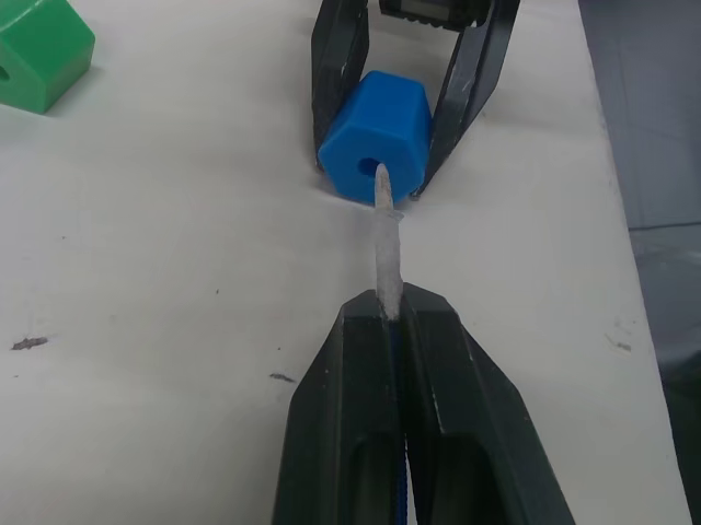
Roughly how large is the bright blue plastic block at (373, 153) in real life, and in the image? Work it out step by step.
Real size ≈ 3.9 cm
Edges: (362, 200), (393, 76)
Size in the image = √((393 - 362)² + (200 - 76)²) = 128 px
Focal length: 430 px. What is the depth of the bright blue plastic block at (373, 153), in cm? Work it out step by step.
Distance from the camera = focal length · real size / size in the image = 430 · 3.9 / 128 = 13.1 cm
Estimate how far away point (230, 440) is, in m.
0.097
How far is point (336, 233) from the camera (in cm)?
13.1
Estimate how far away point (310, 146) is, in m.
0.150
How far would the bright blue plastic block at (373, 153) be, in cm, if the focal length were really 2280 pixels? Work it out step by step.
Distance from the camera = focal length · real size / size in the image = 2280 · 3.9 / 128 = 69.5 cm
